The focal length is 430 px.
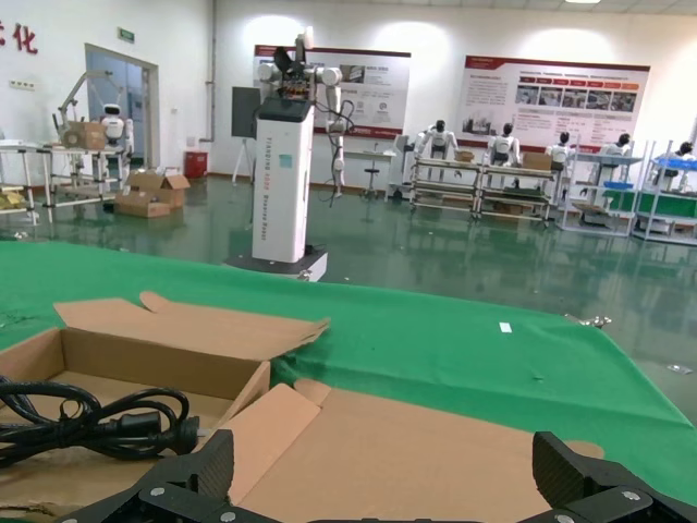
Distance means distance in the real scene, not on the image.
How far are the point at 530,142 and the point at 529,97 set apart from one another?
62.2cm

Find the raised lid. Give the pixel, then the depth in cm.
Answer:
(414, 447), 39.8 cm

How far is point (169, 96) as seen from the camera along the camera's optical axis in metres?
6.225

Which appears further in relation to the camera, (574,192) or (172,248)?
(574,192)

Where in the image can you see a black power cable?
[88,426]

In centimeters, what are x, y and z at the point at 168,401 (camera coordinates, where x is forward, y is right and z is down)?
(42.9, -18.5, 13.9)

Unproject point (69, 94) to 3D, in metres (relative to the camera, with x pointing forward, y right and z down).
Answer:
(4.925, -3.290, -1.984)

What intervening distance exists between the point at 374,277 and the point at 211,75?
5.218 metres

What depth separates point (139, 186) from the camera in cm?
482.4

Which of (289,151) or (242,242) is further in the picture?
(242,242)

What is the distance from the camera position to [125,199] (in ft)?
15.261

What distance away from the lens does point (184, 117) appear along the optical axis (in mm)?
6547

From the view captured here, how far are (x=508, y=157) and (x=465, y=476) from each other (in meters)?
6.112

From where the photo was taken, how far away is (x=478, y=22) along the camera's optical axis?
19.583 ft

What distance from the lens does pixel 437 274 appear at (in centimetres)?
361.5

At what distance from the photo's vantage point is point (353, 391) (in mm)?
491

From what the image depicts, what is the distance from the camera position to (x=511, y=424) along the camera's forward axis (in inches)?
18.10

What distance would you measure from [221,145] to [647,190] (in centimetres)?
612.7

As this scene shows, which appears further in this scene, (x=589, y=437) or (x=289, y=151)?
(x=289, y=151)
